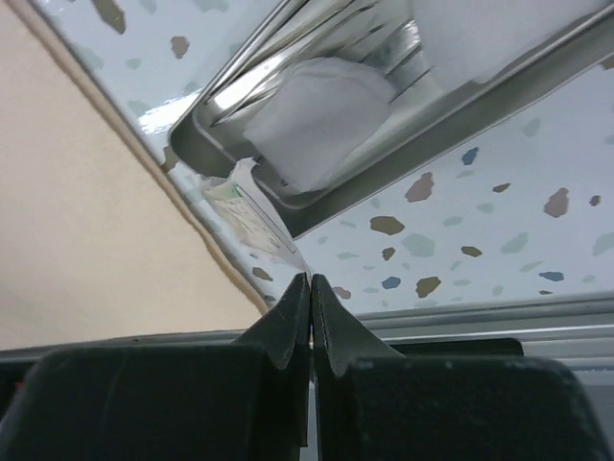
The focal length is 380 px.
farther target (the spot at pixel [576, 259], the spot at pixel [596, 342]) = The spot at pixel [596, 342]
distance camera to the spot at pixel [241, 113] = 0.192 m
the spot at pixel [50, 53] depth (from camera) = 0.187 m
